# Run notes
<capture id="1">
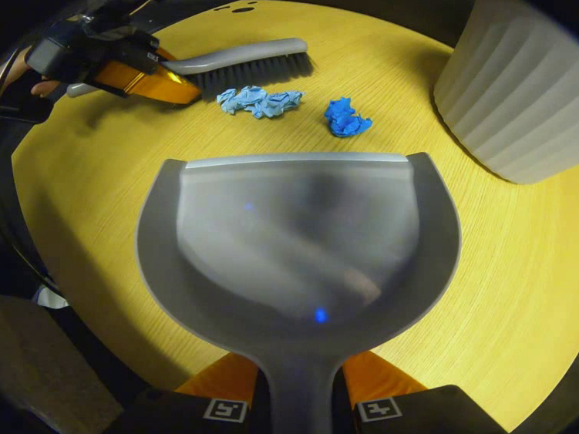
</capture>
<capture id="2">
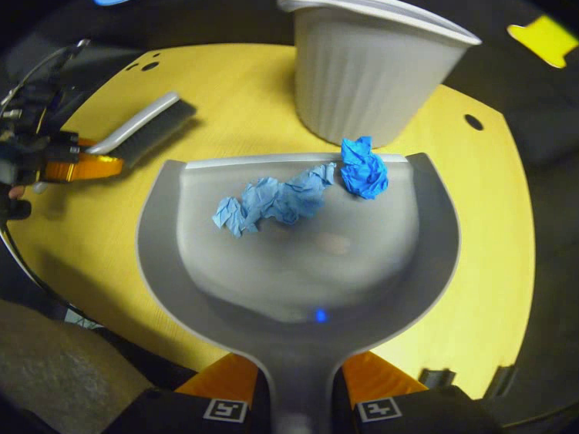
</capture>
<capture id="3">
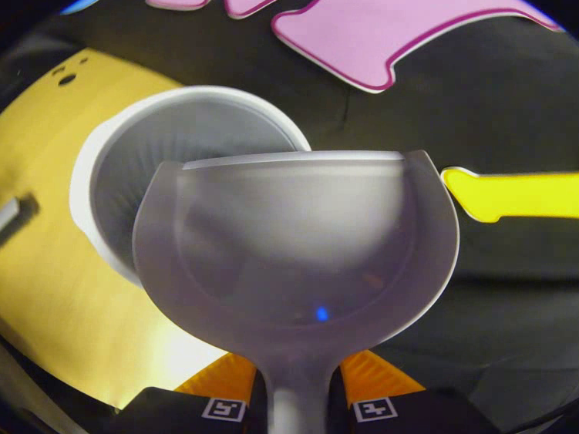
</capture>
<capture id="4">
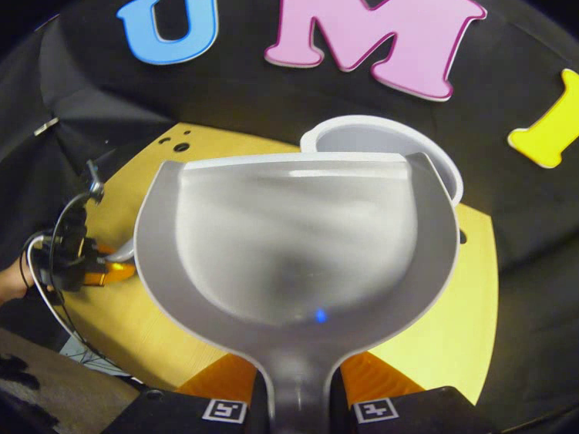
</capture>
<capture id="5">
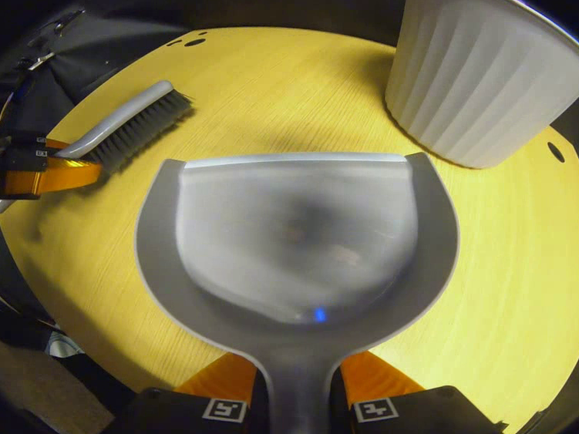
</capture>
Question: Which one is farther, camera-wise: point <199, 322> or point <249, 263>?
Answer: Looks like point <249, 263>.

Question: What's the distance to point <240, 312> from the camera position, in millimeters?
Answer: About 147 millimeters from the camera.

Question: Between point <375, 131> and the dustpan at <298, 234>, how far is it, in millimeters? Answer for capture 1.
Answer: They're about 142 millimeters apart.

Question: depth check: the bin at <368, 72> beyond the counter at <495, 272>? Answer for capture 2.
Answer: No.

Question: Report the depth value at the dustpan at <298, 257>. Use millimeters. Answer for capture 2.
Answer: Its depth is about 163 millimeters.

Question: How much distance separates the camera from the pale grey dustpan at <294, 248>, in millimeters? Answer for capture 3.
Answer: 163 millimeters.

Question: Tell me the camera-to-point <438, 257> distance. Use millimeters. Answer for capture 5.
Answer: It's roughly 130 millimeters from the lens.

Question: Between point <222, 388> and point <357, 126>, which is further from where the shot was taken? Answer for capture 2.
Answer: Farther: point <357, 126>

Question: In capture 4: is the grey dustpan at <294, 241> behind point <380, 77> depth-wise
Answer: No.

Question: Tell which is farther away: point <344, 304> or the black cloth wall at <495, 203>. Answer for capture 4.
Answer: Looks like the black cloth wall at <495, 203>.

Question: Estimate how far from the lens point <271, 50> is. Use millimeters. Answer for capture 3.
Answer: It's 231 millimeters away.

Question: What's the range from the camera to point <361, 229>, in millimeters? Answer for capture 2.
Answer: 166 millimeters or so.

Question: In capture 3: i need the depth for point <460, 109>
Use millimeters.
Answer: Point <460, 109> sits about 185 millimeters away.

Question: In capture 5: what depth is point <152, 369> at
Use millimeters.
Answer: Roughly 154 millimeters from the viewpoint.

